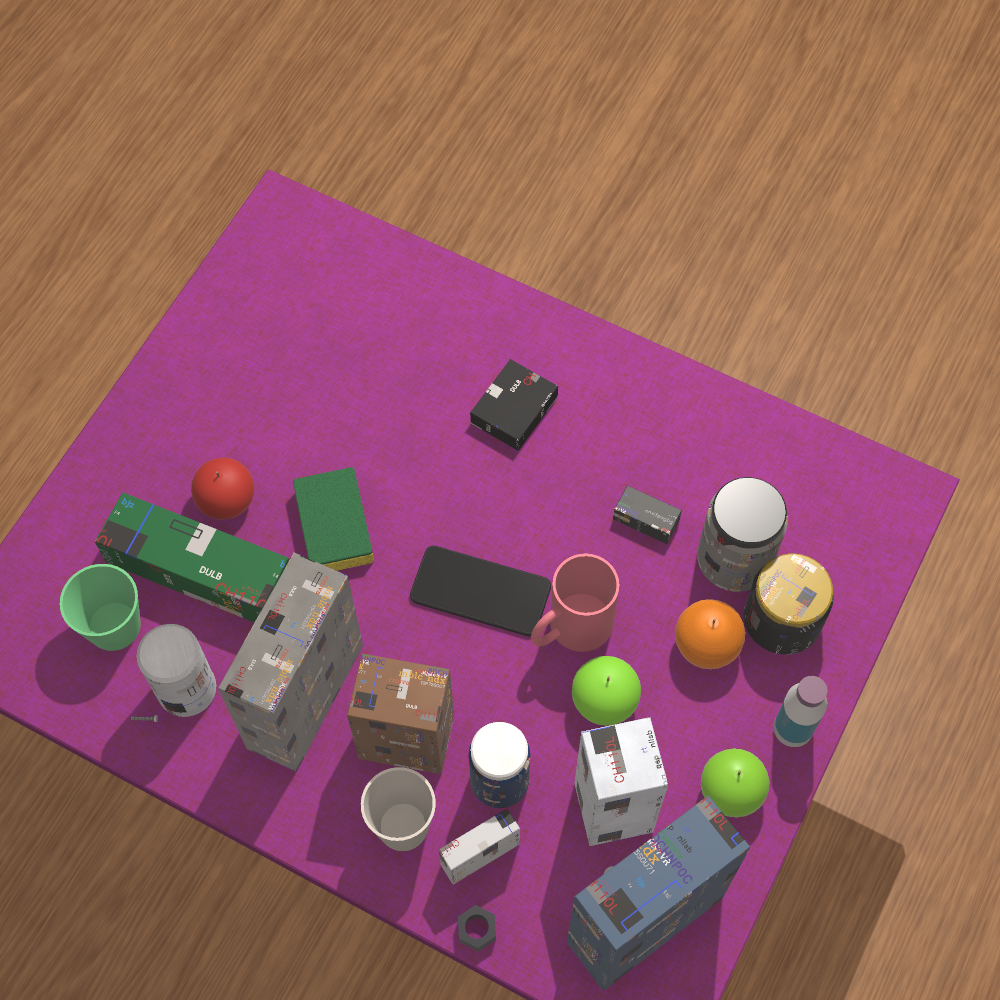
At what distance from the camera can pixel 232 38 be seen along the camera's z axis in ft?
10.086

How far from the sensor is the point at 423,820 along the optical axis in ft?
5.981

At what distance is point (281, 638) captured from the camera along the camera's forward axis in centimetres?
169.6

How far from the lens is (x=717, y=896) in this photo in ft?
5.711

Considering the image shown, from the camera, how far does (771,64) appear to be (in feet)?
9.990

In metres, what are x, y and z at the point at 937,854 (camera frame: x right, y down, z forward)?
(0.629, 0.510, 2.441)

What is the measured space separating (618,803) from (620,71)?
1.735m

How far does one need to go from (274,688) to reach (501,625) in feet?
1.084

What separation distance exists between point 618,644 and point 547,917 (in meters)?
0.315

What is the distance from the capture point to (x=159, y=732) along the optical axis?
1870 millimetres

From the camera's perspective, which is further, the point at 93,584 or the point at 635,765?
the point at 93,584

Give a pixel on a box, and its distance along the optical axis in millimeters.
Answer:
(401, 713), 1717 millimeters

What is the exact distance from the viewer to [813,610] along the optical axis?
5.992 ft

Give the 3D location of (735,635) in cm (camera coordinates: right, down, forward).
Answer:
(25.6, 14.8, 185.0)

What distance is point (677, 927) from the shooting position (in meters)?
1.727

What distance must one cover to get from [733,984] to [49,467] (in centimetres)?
131.7

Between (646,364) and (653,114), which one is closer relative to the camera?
(646,364)

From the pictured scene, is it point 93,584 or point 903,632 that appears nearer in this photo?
point 93,584
